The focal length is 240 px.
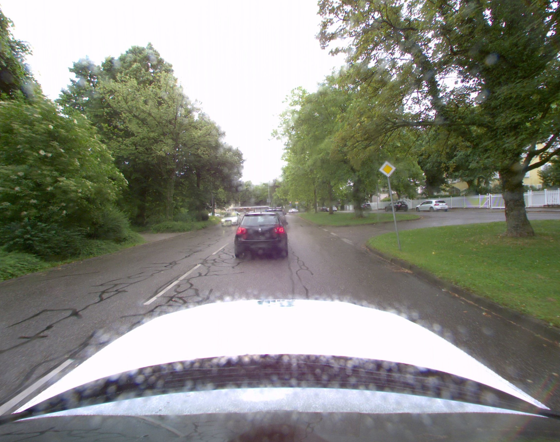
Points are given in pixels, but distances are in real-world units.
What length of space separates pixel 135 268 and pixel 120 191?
18.9 ft

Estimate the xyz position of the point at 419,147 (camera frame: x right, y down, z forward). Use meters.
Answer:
(7.46, -3.92, 12.83)

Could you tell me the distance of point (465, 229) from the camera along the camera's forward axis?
432 inches

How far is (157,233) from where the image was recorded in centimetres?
1936

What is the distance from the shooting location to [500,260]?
5883mm

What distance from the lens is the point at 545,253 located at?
6.12 m

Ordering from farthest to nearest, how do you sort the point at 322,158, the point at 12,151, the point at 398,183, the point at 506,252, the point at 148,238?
1. the point at 322,158
2. the point at 398,183
3. the point at 148,238
4. the point at 12,151
5. the point at 506,252

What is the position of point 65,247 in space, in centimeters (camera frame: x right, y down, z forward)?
(-757, 93, 822)

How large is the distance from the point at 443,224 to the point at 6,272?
1864 cm

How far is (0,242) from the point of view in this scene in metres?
7.01

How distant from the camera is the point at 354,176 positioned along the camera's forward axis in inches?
755

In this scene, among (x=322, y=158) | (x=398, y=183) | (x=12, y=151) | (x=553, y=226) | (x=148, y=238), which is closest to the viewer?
(x=12, y=151)

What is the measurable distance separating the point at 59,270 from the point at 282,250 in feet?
23.0

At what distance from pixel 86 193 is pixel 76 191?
0.25 meters

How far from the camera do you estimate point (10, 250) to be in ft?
23.7

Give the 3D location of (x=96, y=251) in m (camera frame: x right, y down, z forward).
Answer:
(-7.45, 1.20, 9.48)

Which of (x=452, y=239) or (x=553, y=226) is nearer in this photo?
(x=452, y=239)

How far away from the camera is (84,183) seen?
7.98 metres

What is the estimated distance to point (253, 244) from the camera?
7261mm

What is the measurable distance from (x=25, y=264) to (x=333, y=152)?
10732 millimetres

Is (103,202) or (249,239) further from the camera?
(103,202)

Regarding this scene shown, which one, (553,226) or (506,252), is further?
(553,226)

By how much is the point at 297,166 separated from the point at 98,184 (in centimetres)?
2746
